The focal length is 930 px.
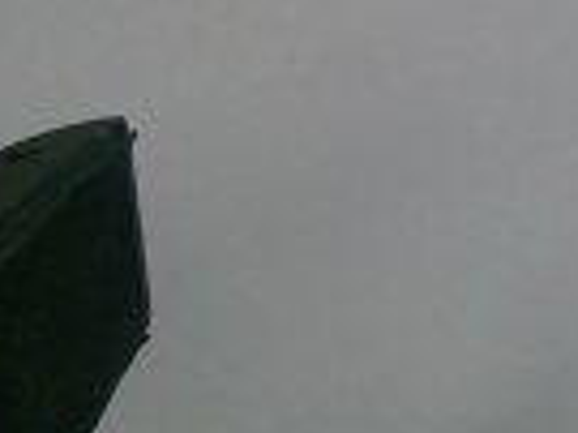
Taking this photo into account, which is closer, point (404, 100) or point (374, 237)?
point (374, 237)

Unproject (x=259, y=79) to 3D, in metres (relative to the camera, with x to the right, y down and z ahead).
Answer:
(-0.006, -0.032, 0.218)

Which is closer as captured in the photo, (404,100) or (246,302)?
(246,302)

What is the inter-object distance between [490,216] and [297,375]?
51 millimetres

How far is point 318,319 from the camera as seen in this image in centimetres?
17.4

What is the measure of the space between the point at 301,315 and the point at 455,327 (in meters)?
0.028

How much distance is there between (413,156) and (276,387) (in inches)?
2.37

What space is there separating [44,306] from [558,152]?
14.3cm

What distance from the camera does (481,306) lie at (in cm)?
17.4

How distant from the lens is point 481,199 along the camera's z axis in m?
0.191

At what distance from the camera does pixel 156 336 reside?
6.88 inches

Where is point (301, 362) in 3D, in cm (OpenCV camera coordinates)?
(0.3, 2.5, 16.9)

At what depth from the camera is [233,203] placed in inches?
7.63

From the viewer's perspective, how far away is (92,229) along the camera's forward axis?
8.6cm

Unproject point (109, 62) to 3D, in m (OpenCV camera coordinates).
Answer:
(-0.040, -0.036, 0.223)

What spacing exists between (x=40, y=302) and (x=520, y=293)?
11.5cm

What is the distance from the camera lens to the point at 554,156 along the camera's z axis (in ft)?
0.648

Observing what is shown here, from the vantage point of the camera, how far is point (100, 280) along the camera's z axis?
88 millimetres

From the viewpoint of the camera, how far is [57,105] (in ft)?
0.704

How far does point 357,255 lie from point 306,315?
0.016 m
